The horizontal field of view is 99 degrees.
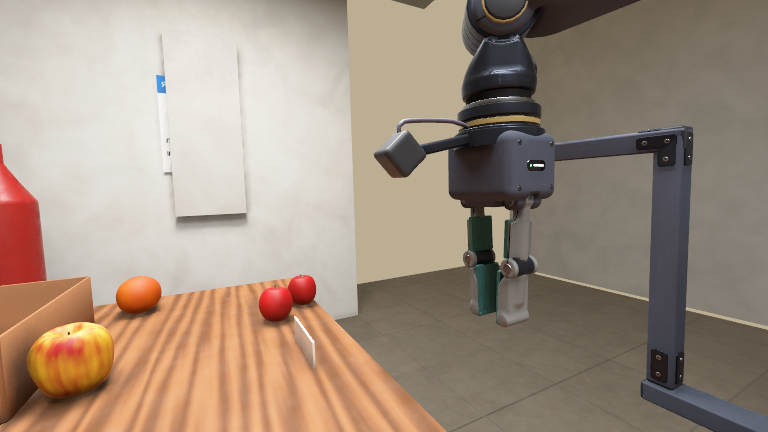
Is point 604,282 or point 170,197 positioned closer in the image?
point 170,197

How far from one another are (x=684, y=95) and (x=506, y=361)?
3143 millimetres

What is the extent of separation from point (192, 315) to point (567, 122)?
468.5 cm

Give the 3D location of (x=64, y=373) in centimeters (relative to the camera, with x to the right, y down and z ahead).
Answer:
(-54.2, 26.7, 56.4)

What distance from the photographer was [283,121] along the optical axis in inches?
115.37

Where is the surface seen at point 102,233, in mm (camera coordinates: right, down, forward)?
(-2025, 126, 2389)

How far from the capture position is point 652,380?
47.1 cm

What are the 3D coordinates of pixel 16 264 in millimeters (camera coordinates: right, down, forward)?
(-1677, 221, 1515)

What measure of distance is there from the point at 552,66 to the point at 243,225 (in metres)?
4.34

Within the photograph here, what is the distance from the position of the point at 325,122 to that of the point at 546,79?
3.26 metres

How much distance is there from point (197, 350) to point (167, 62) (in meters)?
2.50

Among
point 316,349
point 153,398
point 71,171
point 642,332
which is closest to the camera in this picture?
point 153,398

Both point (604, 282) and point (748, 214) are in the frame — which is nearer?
point (748, 214)

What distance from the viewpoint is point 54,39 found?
7.274ft

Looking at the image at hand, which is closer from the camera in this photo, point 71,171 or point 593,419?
point 593,419

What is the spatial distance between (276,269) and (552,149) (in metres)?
2.98

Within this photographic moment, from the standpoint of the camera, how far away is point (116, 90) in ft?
7.82

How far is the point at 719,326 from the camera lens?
2867mm

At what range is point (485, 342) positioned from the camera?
269.6 centimetres

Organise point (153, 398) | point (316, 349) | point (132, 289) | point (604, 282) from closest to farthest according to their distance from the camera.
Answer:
point (153, 398)
point (316, 349)
point (132, 289)
point (604, 282)

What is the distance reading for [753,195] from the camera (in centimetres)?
287.2

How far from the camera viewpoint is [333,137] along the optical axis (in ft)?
10.34

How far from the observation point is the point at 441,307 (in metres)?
3.52
